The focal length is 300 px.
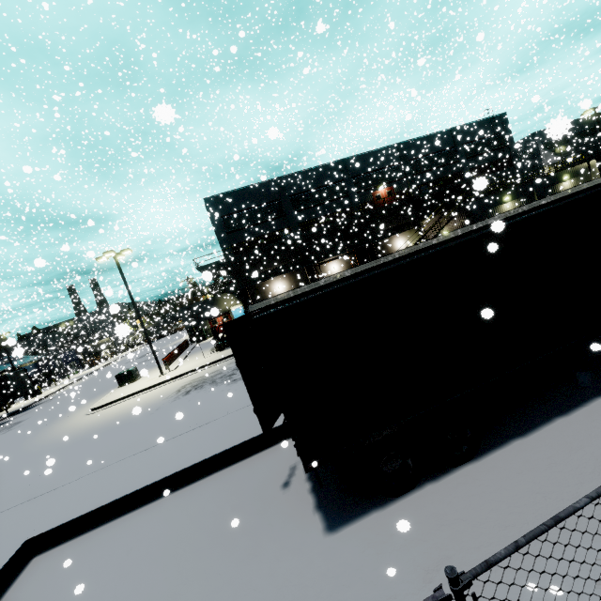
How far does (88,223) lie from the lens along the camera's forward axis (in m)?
5.82

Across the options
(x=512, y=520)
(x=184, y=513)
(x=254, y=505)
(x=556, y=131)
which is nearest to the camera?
(x=556, y=131)

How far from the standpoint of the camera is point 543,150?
200 ft

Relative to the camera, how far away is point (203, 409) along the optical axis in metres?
13.0

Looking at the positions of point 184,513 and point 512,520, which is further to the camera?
point 184,513

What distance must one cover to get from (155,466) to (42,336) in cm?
7496

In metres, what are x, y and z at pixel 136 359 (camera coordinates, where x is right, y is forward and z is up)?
(-26.70, 48.97, -9.56)

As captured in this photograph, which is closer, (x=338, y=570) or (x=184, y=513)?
(x=338, y=570)

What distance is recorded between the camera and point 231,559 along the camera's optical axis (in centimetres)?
528

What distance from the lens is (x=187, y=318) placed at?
39.6 meters

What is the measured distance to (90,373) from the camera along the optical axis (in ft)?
168

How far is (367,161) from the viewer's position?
36219mm

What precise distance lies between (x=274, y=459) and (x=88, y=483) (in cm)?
612

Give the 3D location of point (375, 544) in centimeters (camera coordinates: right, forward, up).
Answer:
(115, 463, -375)

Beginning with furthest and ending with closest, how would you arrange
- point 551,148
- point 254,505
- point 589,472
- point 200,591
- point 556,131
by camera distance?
1. point 551,148
2. point 254,505
3. point 200,591
4. point 589,472
5. point 556,131

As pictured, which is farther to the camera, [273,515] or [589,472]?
[273,515]

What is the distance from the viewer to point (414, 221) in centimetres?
3741

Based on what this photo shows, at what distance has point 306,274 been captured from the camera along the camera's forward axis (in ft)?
114

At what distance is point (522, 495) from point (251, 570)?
175 inches

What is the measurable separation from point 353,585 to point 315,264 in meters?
32.0

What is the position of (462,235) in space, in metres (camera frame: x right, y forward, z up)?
(2.94, 5.46, 1.19)

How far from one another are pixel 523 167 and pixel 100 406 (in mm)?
84158

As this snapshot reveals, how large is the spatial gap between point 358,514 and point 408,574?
129 cm
